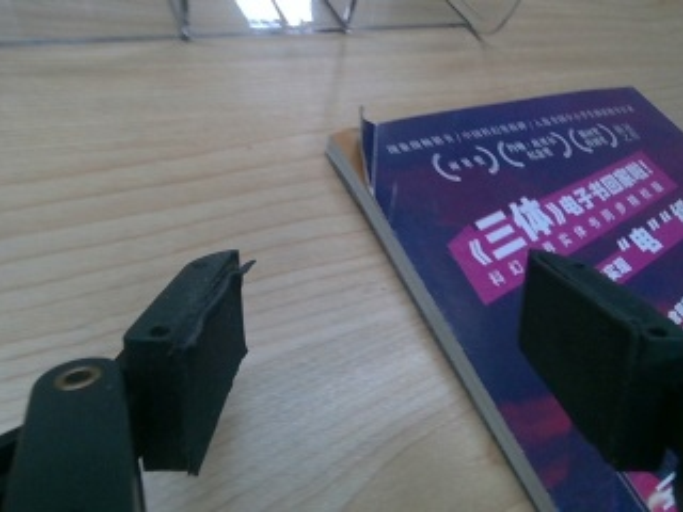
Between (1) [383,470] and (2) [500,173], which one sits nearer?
(1) [383,470]

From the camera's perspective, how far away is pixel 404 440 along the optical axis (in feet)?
0.420

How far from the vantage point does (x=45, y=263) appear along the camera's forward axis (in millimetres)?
134

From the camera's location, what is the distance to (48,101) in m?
0.168

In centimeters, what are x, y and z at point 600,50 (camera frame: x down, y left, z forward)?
(-12.7, -15.9, 28.6)

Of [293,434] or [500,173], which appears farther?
[500,173]

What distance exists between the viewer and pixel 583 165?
0.202 metres

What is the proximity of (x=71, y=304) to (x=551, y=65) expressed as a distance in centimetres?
26.5

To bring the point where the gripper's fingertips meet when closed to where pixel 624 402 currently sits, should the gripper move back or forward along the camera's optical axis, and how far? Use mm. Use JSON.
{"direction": "back", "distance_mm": 43}

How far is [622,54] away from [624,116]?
0.085 meters

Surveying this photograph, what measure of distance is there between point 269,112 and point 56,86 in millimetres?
81

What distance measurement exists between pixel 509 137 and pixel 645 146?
7.7cm

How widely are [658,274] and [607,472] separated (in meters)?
0.085

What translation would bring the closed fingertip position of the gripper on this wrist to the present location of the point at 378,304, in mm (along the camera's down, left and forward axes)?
(8, -4, 37)

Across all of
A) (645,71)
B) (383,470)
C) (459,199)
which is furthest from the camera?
(645,71)

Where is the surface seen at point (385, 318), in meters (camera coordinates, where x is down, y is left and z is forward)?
(0.020, -0.014, 0.148)

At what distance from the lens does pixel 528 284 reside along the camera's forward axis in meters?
0.098

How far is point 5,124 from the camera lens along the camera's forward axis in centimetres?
15.8

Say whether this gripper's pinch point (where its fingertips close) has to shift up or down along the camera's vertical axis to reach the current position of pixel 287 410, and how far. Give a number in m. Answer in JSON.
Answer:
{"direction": "down", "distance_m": 0.035}

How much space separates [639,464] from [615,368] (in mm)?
16

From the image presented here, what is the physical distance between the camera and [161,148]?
0.167 meters

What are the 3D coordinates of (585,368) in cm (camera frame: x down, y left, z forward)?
(1.9, -4.2, 8.0)

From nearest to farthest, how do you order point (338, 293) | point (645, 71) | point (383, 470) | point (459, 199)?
point (383, 470)
point (338, 293)
point (459, 199)
point (645, 71)

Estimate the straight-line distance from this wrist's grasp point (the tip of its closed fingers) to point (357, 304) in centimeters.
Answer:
3.6

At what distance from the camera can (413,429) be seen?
130 mm

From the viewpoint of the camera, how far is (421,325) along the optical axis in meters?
0.149

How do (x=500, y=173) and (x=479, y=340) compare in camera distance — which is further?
(x=500, y=173)
